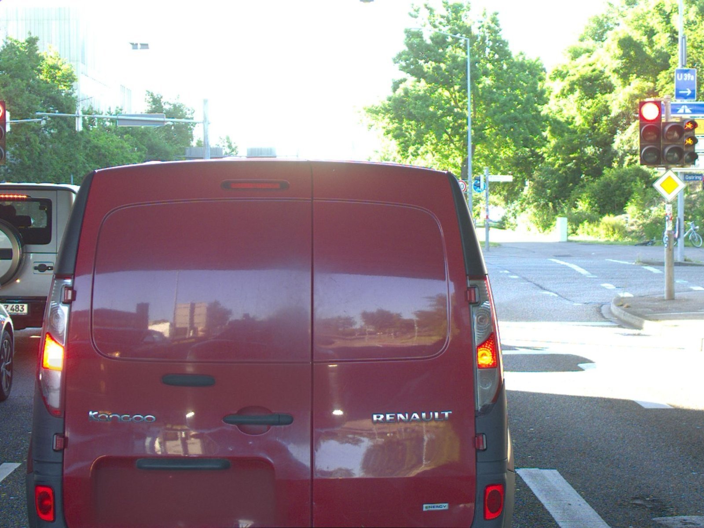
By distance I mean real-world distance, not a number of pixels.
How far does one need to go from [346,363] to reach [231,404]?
1.34ft

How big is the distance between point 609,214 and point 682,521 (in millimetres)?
69949

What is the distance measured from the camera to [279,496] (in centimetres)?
509

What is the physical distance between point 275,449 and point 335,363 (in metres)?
0.35

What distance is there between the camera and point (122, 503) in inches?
201

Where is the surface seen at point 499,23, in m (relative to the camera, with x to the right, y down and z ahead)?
(7.02, -11.37, 71.87)

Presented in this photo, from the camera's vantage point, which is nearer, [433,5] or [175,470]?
[175,470]

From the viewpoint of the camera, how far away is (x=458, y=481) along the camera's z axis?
5.11 metres

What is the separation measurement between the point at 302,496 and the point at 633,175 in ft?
246

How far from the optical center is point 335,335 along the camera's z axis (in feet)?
16.7

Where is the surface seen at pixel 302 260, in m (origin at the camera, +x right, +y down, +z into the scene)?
(-0.17, -0.01, 5.09)

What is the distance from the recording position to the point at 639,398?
13377 mm

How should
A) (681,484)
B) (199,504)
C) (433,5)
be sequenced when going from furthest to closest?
(433,5), (681,484), (199,504)

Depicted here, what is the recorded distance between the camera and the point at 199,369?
16.7 ft

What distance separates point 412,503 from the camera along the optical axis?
201 inches

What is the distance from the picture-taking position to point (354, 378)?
508 centimetres

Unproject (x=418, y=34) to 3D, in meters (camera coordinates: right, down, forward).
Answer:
(3.30, -11.28, 74.78)

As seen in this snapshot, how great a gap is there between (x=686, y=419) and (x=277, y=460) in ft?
25.0

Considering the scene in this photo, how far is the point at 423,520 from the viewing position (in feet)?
16.6

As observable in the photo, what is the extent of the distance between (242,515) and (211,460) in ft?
0.70

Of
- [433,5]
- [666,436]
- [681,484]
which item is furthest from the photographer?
[433,5]

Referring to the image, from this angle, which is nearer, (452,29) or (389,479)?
(389,479)
